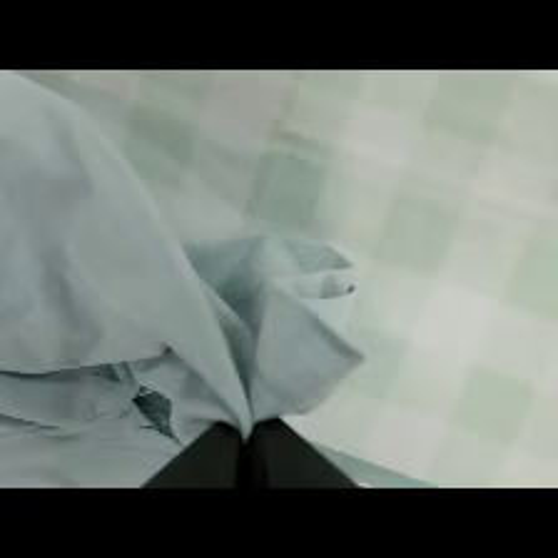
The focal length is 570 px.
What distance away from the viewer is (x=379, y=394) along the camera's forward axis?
34.8 centimetres

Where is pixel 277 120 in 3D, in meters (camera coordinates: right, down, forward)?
(0.020, -0.109, 0.326)

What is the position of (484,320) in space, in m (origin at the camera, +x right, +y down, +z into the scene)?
(0.141, 0.005, 0.333)

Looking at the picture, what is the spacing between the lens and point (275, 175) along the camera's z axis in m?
0.331

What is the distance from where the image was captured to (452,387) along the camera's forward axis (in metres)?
0.342

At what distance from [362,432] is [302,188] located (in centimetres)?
15.3

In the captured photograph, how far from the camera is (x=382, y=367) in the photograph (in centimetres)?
34.5

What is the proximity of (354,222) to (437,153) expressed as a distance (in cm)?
5.9

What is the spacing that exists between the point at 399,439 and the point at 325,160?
174 mm

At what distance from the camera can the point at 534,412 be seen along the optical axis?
33.9 centimetres

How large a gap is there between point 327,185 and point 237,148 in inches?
2.21

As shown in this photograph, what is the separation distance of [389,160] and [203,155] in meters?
0.107

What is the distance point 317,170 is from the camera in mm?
328

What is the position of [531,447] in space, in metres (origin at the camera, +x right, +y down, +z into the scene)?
(0.173, 0.082, 0.343)

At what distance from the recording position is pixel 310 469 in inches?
5.55

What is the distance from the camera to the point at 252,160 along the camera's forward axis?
0.331m

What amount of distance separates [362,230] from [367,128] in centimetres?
5.7

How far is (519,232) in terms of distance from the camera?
32.3 cm
